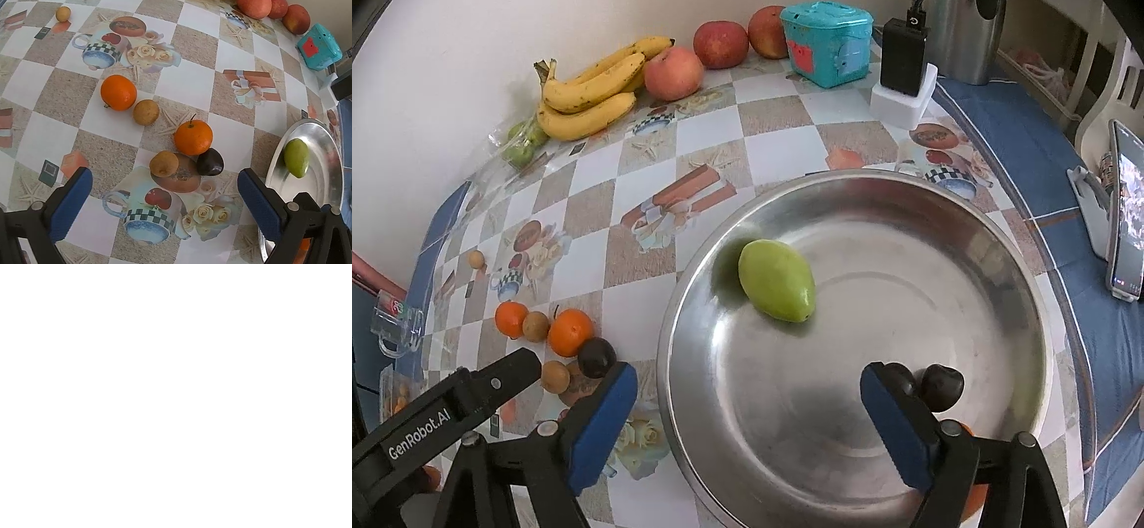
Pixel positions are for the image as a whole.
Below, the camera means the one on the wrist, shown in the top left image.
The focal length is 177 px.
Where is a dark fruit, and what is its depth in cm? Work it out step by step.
Position in the image: (209, 163)
Opposite edges: (197, 172), (221, 156)
Size in the image = sqrt((221 - 197)^2 + (172 - 156)^2) = 29 px
Real size: about 2.8 cm
Distance from the camera = focal length * real size / size in the image = 177 * 2.8 / 29 = 17.1 cm
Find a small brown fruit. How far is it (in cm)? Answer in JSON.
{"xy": [63, 13], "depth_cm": 19.1}
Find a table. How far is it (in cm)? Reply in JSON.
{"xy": [217, 50], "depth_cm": 22.9}
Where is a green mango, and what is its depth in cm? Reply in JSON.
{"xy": [296, 157], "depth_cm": 16.9}
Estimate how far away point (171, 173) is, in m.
0.155
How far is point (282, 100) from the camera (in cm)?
22.5
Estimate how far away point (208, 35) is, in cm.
23.4
